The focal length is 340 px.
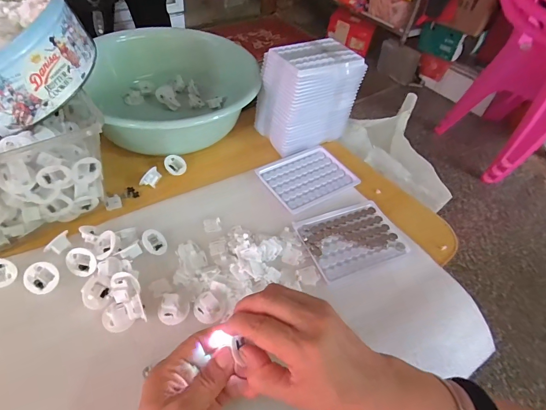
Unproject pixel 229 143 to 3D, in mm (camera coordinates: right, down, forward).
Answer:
(-74, -103, 564)

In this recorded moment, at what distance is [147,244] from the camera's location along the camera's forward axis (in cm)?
37.9

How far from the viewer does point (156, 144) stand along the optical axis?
0.477 meters

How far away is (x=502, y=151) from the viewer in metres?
1.735

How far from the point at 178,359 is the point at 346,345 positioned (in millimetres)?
134

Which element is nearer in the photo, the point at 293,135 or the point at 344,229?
the point at 344,229

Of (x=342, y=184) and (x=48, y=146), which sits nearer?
(x=48, y=146)

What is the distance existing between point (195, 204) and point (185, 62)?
29.6cm

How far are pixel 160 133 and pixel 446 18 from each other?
2199 millimetres

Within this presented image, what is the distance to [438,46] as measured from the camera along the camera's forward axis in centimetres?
217.1

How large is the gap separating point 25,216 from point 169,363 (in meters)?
0.243

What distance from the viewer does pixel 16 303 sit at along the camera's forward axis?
13.01 inches

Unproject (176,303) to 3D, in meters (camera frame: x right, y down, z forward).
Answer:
(-0.097, 0.100, 0.335)

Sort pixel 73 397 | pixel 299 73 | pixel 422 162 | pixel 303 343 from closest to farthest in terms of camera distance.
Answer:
pixel 303 343 → pixel 73 397 → pixel 299 73 → pixel 422 162

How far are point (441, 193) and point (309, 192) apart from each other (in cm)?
29.5

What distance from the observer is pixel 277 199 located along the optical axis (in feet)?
1.537

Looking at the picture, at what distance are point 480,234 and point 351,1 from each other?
185.1 centimetres

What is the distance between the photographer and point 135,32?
0.535m

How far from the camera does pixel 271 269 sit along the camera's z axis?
0.392m

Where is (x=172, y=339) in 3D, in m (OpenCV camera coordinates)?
(-0.103, 0.138, 0.342)

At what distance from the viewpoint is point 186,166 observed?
0.501 metres

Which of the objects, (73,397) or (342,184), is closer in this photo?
(73,397)

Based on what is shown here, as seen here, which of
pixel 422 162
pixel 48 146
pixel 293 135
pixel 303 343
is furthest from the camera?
pixel 422 162
